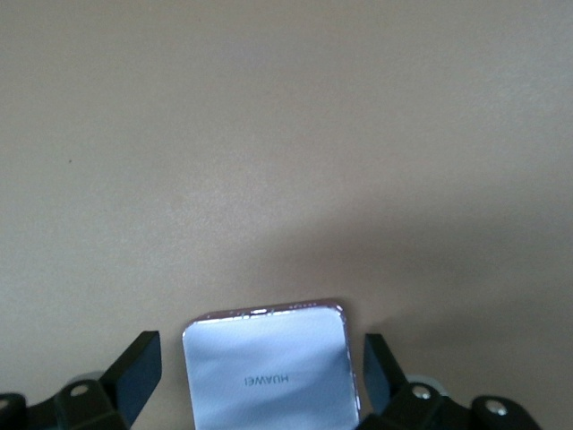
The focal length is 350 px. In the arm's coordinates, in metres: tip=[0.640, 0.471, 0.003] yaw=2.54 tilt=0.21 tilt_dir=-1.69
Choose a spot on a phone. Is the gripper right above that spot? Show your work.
Phone: pixel (269, 366)
Where the gripper would land: (265, 342)
Offset right in the picture ≈ 0.003 m
Offset up in the picture ≈ -0.008 m
Picture right, in the arm's axes = (cos(yaw), sin(yaw)) = (cos(2.54), sin(2.54)) = (-0.824, 0.566)
Picture up, in the arm's axes = (-sin(yaw), cos(yaw)) = (-0.566, -0.824)
Move = offset right · picture right + offset up · picture up = 0.003 · (-0.824, 0.566) + (-0.008) · (-0.566, -0.824) = (0.002, 0.008) m
New position = tip + move = (0.640, 0.471) + (0.002, 0.008) = (0.642, 0.479) m
Length of the move = √(0.002² + 0.008²) = 0.008 m
Lined up (within 0.02 m)? 0.008 < 0.02, so yes
